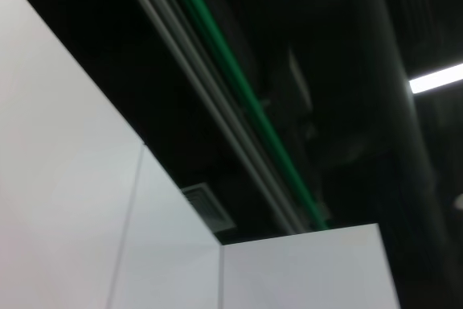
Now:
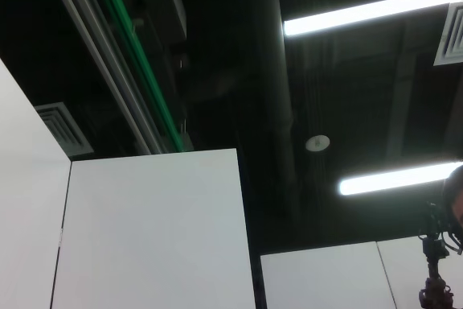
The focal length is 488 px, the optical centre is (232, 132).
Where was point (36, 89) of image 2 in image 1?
[181, 173]
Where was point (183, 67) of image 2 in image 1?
[311, 137]
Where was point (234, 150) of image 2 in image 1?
[375, 225]
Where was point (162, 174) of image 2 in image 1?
[305, 253]
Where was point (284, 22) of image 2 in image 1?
[410, 81]
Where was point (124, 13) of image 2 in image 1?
[253, 96]
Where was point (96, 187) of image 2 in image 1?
[245, 270]
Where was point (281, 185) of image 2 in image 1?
[432, 249]
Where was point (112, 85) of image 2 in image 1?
[247, 163]
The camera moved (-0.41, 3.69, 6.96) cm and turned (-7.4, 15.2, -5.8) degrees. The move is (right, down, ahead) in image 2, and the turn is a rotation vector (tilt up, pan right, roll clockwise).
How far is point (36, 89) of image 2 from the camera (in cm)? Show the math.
Same point in image 1: (181, 173)
Lens distortion: small
Without the rotation = (181, 173) rotated by (7.4, -15.2, 5.8) degrees = (42, 98)
Shift in y = 98 - 89 = 9 px, too small to triangulate
Depth by eye ≈ 249.4 cm
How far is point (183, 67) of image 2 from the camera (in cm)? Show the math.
Same point in image 1: (311, 137)
Lens distortion: small
Without the rotation = (311, 137) rotated by (7.4, -15.2, 5.8) degrees = (183, 75)
Shift in y = 75 - 67 = 8 px, too small to triangulate
Depth by eye ≈ 283.0 cm
